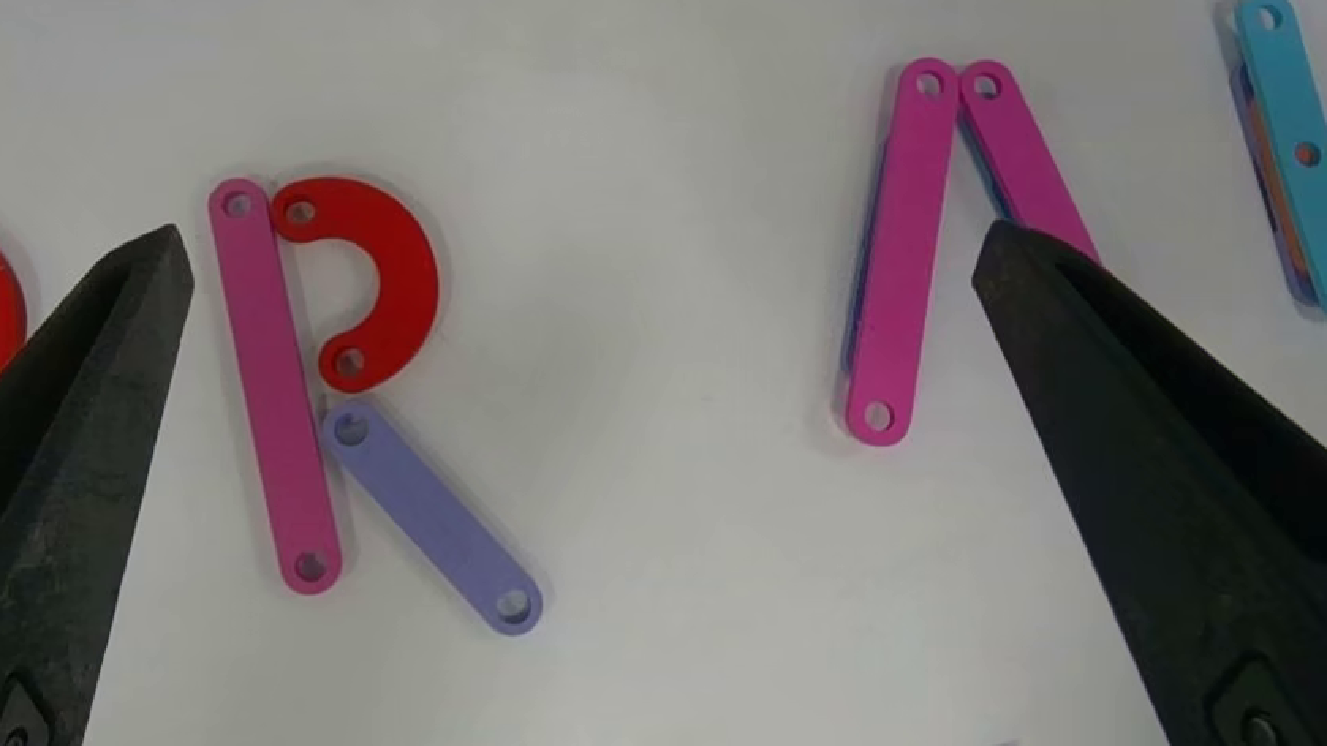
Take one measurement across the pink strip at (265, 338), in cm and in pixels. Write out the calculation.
Actual span: about 13.1 cm
Edges: (233, 179), (316, 591)
Apparent span = sqrt((316 - 233)^2 + (591 - 179)^2) = 420 px
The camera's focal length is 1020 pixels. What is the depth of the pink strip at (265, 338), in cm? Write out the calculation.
Distance from the camera = focal length * actual span / apparent span = 1020 * 13.1 / 420 = 31.8 cm
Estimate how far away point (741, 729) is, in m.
0.304
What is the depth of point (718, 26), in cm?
35.7
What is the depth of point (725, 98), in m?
0.350
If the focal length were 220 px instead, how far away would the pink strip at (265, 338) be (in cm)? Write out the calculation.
Distance from the camera = focal length * actual span / apparent span = 220 * 13.1 / 420 = 6.9 cm
